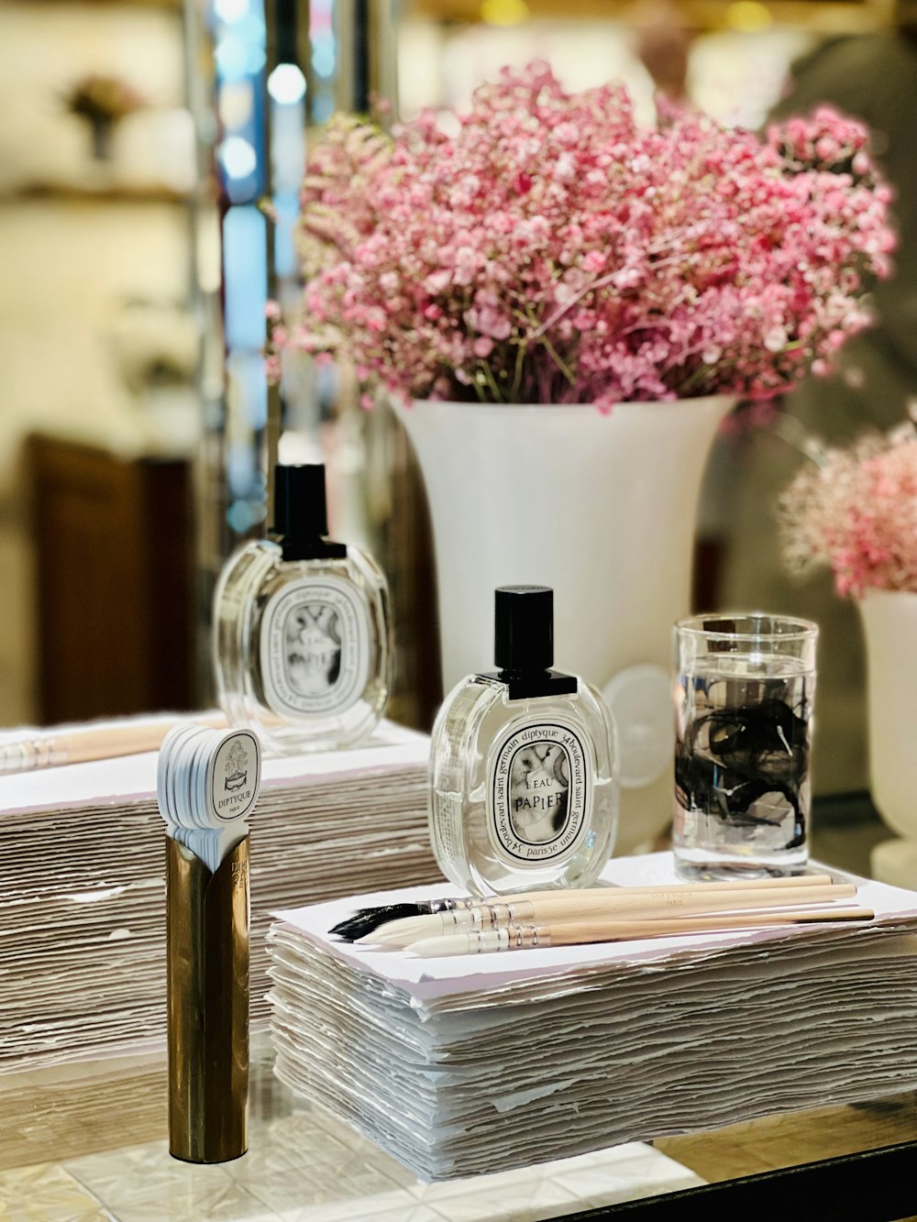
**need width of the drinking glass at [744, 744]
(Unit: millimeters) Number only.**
65

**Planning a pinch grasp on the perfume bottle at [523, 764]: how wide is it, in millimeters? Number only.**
85

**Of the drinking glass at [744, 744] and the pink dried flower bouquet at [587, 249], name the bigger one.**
pink dried flower bouquet

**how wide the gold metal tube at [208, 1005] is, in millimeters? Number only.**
34

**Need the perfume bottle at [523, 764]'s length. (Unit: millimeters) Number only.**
140

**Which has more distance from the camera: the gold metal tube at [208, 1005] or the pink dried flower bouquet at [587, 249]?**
pink dried flower bouquet

